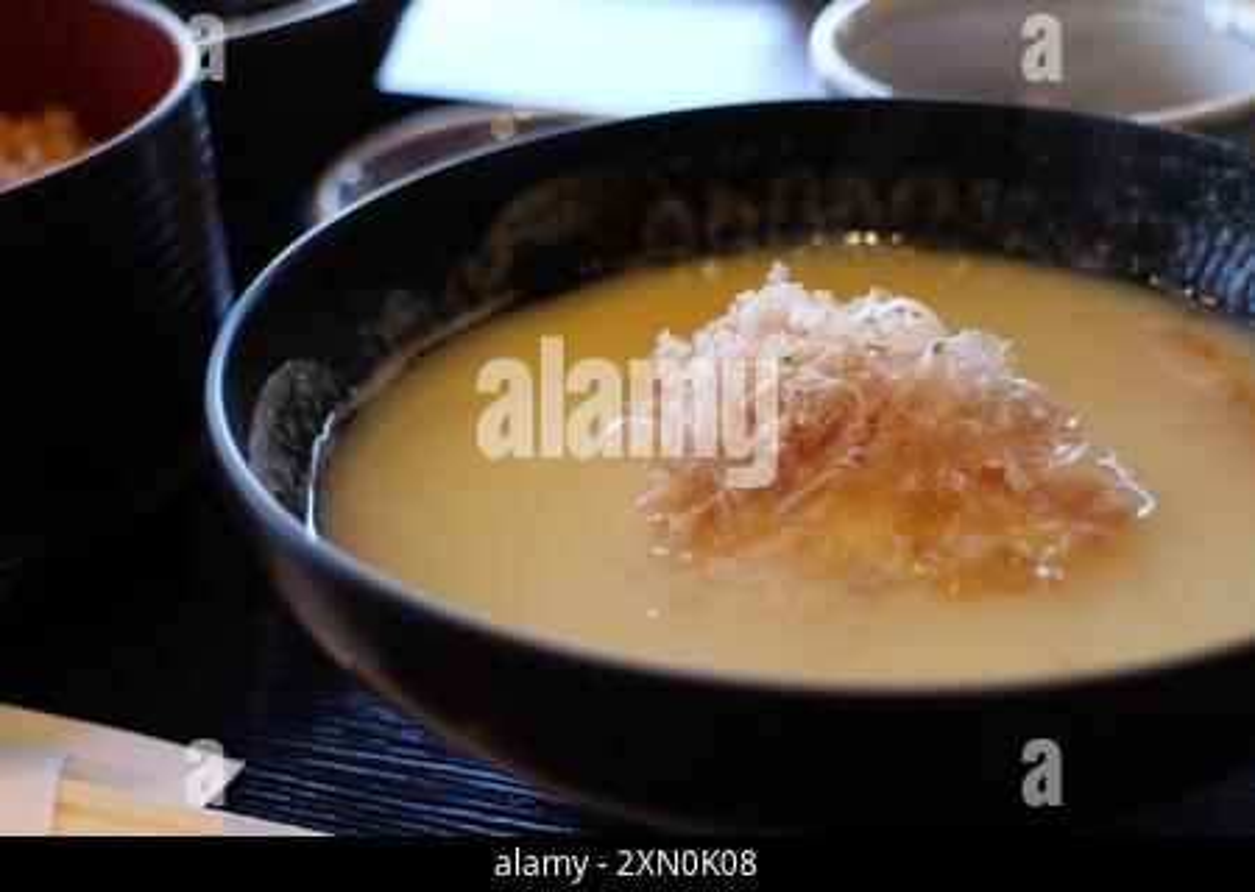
[INFO] the bonito flake topping size along longest axis: 84 mm.
[INFO] the chopstick @ x=149, y=815 width estimate: 6 mm.
[INFO] the bonito flake topping depth (from camera): 374 mm.
[INFO] the chopstick @ x=149, y=815 depth (from camera): 361 mm.
[INFO] range the bonito flake topping @ x=888, y=450 to the chopstick @ x=149, y=815: 129 mm.
